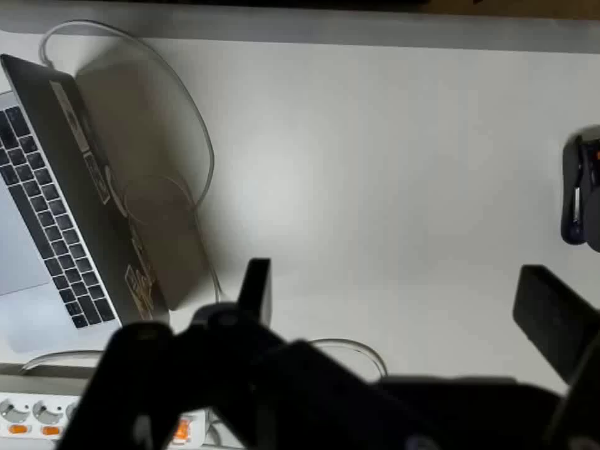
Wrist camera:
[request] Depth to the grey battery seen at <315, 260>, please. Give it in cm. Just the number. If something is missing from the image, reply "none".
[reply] none
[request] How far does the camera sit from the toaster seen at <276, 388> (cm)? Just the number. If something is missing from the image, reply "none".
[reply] none
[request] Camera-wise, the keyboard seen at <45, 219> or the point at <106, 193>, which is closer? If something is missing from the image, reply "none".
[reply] point at <106, 193>
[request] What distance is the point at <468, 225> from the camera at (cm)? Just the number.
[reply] 56.1
